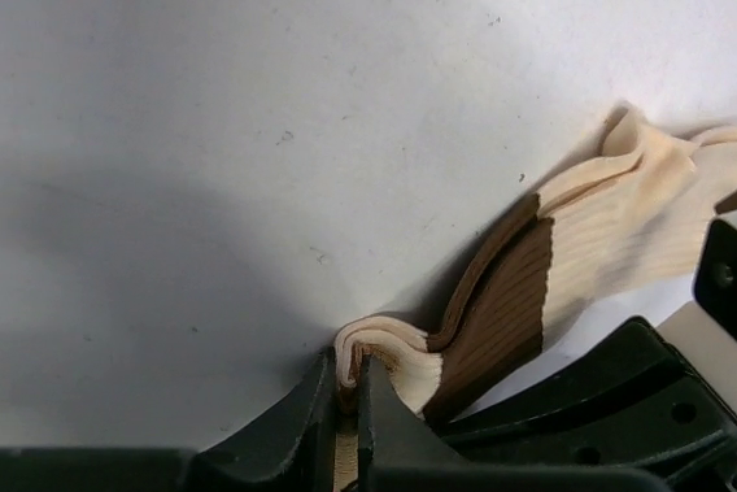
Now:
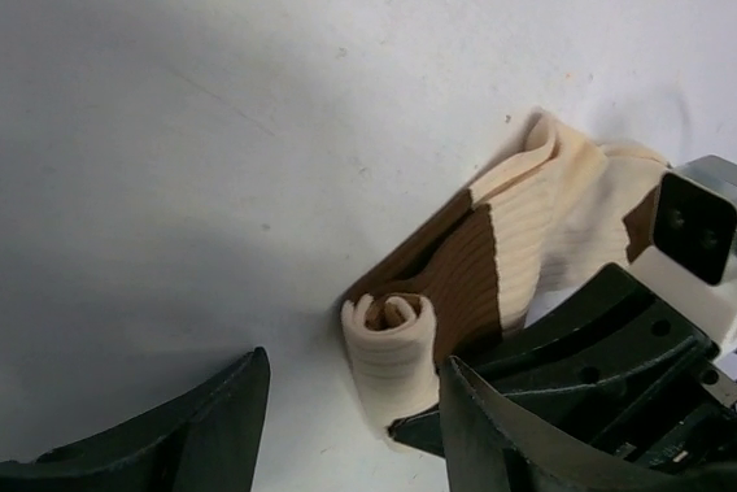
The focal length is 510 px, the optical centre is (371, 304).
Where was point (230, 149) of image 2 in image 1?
[141, 260]
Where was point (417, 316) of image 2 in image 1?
moved
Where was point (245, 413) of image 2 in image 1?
on the gripper
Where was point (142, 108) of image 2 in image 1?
[13, 232]
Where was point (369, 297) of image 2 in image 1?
moved
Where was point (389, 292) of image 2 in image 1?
moved
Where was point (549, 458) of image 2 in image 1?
on the gripper
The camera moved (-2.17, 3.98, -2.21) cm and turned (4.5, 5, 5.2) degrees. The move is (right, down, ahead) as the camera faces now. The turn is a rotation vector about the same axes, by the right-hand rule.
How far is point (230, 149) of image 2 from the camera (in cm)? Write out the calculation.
In image 1: (141, 260)
Lens distortion: small
Without the rotation = (141, 260) rotated by (-4.5, -5, -5.2) degrees = (84, 323)
Shift in y = 323 - 149 = 174 px
Pixels from centre = 323 - 304 = 19 px
Depth = (focal length * move down - pixels from centre * move ahead) / shift = (510 * 3.98 - 19 * (-2.21)) / 174 = (2029.8 - (-41.99)) / 174 = 2071.79 / 174 = 11.9 cm
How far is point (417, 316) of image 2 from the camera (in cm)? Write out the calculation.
In image 1: it moved, so can't triangulate
Depth by eye: about 17.0 cm
